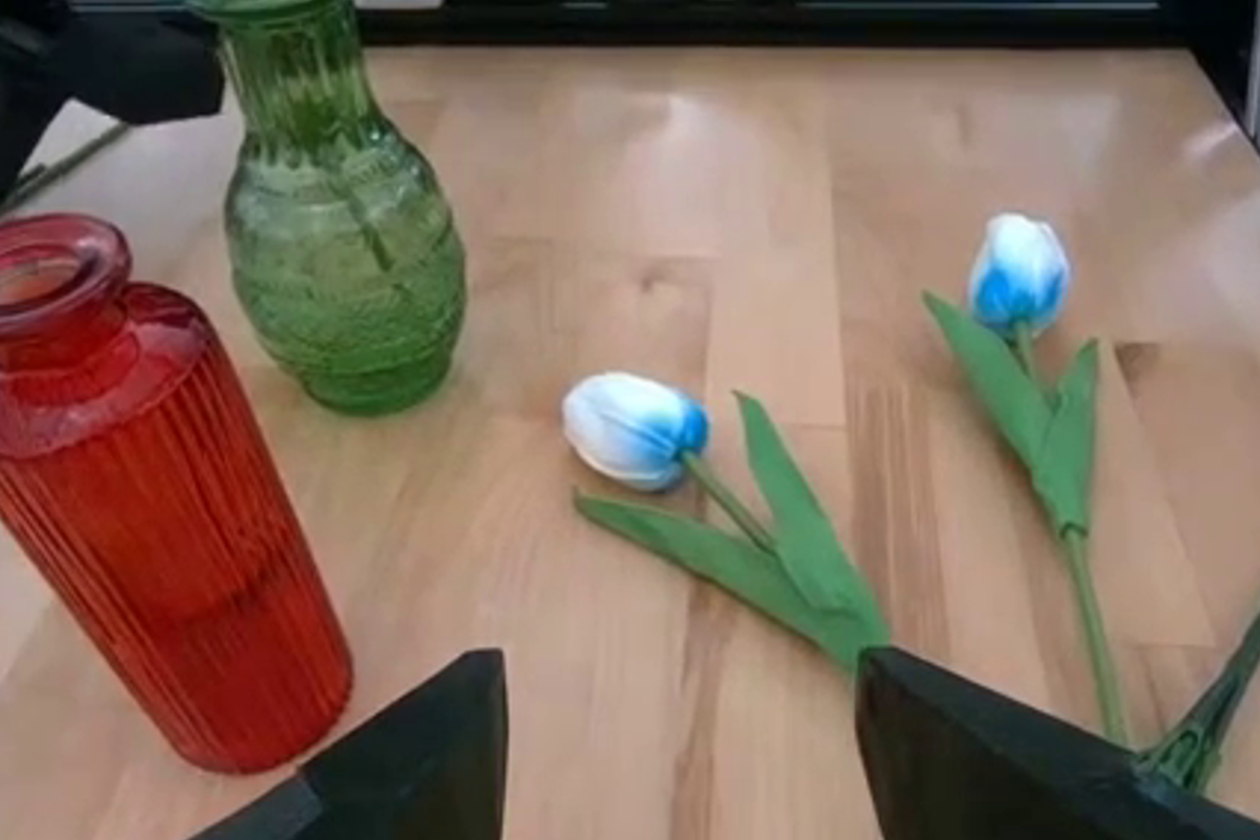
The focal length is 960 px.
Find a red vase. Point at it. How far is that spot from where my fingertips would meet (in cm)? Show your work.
Where the fingertips would meet: at (678, 707), depth ≈ 11.0 cm
Red vase: at (143, 516), depth ≈ 17.9 cm
Forward = object depth − fingertip depth = 17.9 − 11.0 = 6.9 cm
Right of the fingertips ≈ -9.4 cm
Down from the fingertips ≈ -2.3 cm
Straight-line distance = √(forward² + right² + down²) = √(6.9² + (-9.4)² + (-2.3)²) = 11.9 cm
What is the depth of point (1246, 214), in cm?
39.2
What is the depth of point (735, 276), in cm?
37.9
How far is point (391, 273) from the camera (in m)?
0.287
